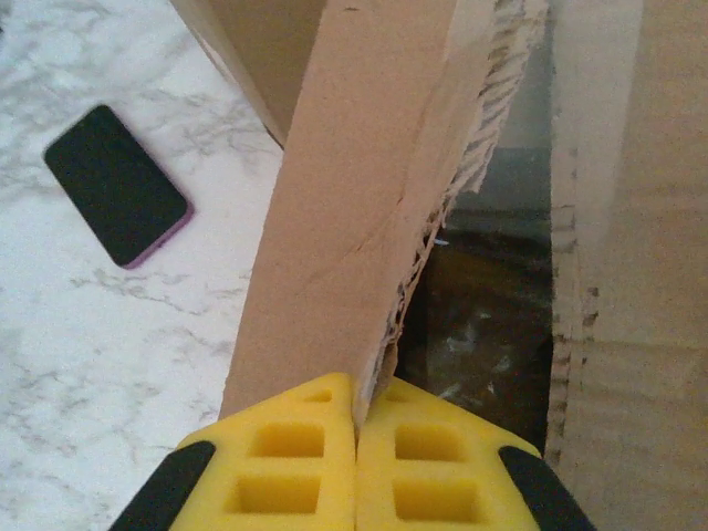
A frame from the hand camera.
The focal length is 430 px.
will need to grip the dark phone at (124, 196), how wide is it
=> It measures about 0.069 m.
